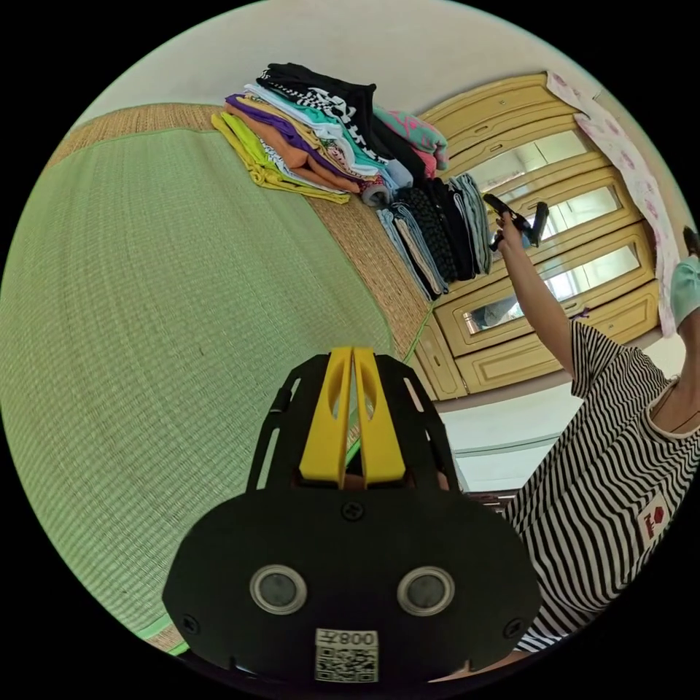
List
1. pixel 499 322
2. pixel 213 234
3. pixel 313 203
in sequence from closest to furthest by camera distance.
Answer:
pixel 213 234 < pixel 313 203 < pixel 499 322

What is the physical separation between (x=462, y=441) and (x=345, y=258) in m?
1.793

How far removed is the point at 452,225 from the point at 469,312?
0.720m

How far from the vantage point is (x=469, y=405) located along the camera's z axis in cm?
144.0

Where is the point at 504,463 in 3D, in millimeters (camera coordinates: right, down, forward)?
(1346, 951, 1387)

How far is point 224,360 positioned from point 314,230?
13.95 inches

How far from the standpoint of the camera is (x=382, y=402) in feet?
0.285

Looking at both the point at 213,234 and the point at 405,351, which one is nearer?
the point at 213,234

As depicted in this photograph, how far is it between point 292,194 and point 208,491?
23.23 inches

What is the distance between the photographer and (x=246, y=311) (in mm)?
249

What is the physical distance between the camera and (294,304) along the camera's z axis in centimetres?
31.2

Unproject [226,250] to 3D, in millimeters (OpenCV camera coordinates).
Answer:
(-187, -155, 242)

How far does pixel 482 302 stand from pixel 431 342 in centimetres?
47.5

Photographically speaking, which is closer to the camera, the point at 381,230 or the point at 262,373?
the point at 262,373

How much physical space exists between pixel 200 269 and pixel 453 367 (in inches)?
62.19

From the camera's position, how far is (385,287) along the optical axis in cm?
55.9

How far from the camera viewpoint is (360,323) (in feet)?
1.371

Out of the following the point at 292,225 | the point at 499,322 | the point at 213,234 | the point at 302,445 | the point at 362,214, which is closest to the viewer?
the point at 302,445

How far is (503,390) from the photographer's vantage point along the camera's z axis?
1292 millimetres

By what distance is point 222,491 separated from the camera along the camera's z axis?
0.530 ft

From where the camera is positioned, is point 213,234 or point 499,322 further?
point 499,322

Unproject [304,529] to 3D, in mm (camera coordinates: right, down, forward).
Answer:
(-13, 46, 42)

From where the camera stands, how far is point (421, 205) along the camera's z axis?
645mm
